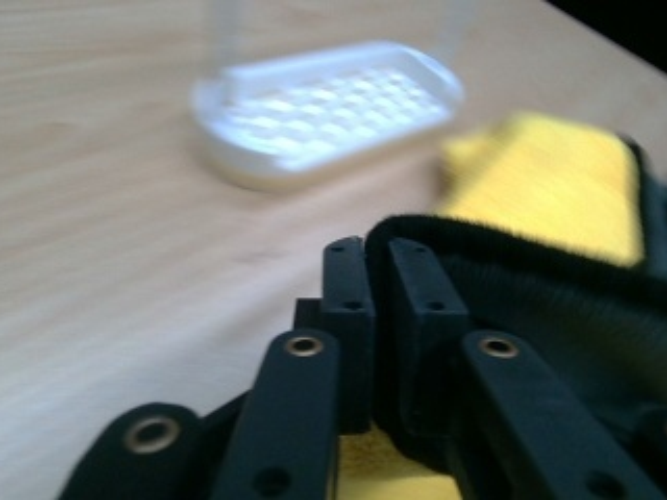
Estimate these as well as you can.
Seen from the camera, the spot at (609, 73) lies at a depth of 16.3in.
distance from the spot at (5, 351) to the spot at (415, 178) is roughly 8.0in
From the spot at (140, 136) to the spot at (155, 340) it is 4.5in.
